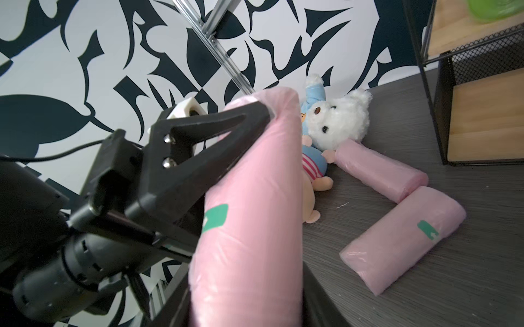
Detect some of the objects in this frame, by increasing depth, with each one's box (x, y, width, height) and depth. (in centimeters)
plush doll: [301, 74, 71, 77], 36.7 cm
plush doll: [302, 136, 31, 87], 36.9 cm

